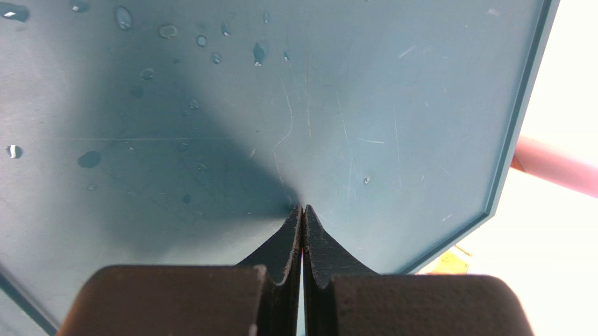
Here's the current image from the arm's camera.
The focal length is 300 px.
Estimate the distance that separates the teal organizer at [210, 126] and point [436, 199]. Answer in a sentence.

The segment joining the teal organizer at [210, 126] and point [436, 199] has a length of 19.2 cm.

I want to know how far the teal organizer at [210, 126] is from the camera. Answer in a sentence.

The teal organizer at [210, 126] appears at a camera distance of 10.8 cm.

Work out how far point [125, 39] is from point [309, 24]. Answer in a sentence.

From point [125, 39] to point [309, 24] it is 6.2 cm.

Need to know the nearer one: point [131, 250] or point [516, 79]. Answer in a sentence.

Looking at point [131, 250] and point [516, 79], the camera sits closer to point [131, 250].

Determine whether point [125, 39] is located at a distance greater than 15 cm from the camera.

no

Estimate how far point [76, 115] lies from point [516, 79] in the physical scene. Answer in a sentence.

In the real scene, point [516, 79] and point [76, 115] are separated by 28.6 cm, point to point.

Which is nearer to the camera, would you say: point [436, 199] or point [309, 24]? Answer in a sentence.

Point [436, 199] and point [309, 24] differ in depth, and the closer of them is point [309, 24].

